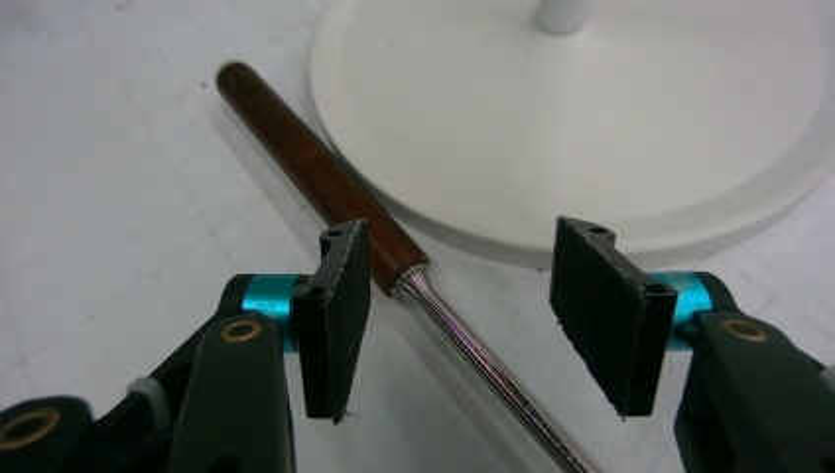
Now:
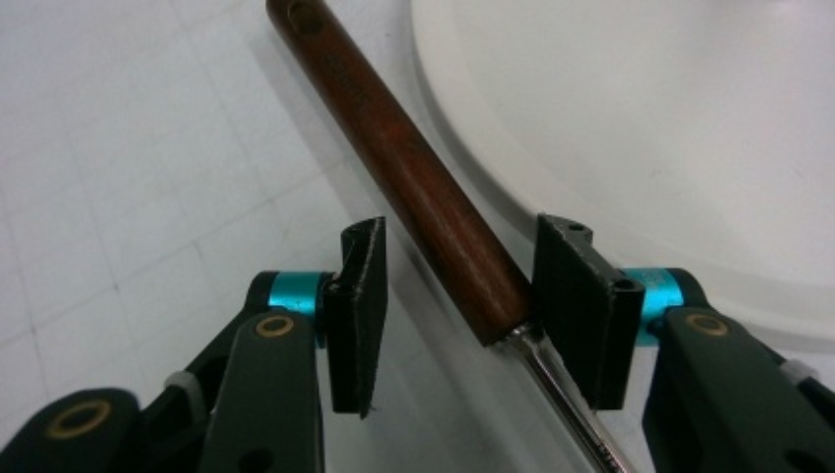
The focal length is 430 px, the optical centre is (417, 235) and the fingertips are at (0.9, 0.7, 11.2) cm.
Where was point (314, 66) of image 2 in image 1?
[251, 118]
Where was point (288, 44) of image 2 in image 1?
[233, 107]
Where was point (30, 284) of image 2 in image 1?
[20, 327]
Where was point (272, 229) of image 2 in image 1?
[217, 252]
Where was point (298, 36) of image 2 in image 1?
[240, 99]
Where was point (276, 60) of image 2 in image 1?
[227, 123]
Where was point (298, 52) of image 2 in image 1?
[240, 111]
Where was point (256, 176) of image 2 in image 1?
[203, 216]
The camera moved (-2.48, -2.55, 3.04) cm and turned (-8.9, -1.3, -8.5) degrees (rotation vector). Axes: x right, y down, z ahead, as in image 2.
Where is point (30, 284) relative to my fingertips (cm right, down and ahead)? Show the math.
Same point in image 1: (20, 327)
Lens distortion: small
With the camera's turn undone = (20, 327) rotated by (8.9, 1.3, 8.5) degrees = (38, 201)
Disparity in y = 201 − 284 = -83 px
Pixels from centre = 201 − 235 = -34 px
Depth = (focal length × move down − pixels from centre × move ahead) ÷ disparity = (430 × (-2.55) − (-34) × 3.04) ÷ (-83) = (-1096.5 − (-103.36)) ÷ (-83) = -993.14 ÷ (-83) = 12.0 cm
Right of the camera = (x − centre x) × depth ÷ focal length = (30 − 417) × 12.0 ÷ 430 = -10.8 cm
Down from the camera = (y − centre y) × depth ÷ focal length = (284 − 235) × 12.0 ÷ 430 = 1.4 cm
From the fingertips = (right, down, depth) − fingertips = (-10.8, 1.4, 12.0) − (0.9, 0.7, 11.2) = (-11.7, 0.7, 0.8) cm
If I closed now, would that point be between the fingertips? no
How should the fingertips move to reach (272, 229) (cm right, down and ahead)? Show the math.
Same point in image 1: (217, 252)
Lens distortion: small
With the camera's turn undone = (217, 252) rotated by (8.9, 1.3, 8.5) degrees = (231, 156)
Disparity in y = 156 − 229 = -73 px
Pixels from centre = 156 − 235 = -79 px
Depth = (focal length × move down − pixels from centre × move ahead) ÷ disparity = (430 × (-2.55) − (-79) × 3.04) ÷ (-73) = (-1096.5 − (-240.16)) ÷ (-73) = -856.34 ÷ (-73) = 11.7 cm
Right of the camera = (x − centre x) × depth ÷ focal length = (272 − 417) × 11.7 ÷ 430 = -3.9 cm
Down from the camera = (y − centre y) × depth ÷ focal length = (229 − 235) × 11.7 ÷ 430 = -0.2 cm
From the fingertips = (right, down, depth) − fingertips = (-3.9, -0.2, 11.7) − (0.9, 0.7, 11.2) = (-4.8, -0.9, 0.5) cm
If I closed now, would that point be between the fingertips? maybe
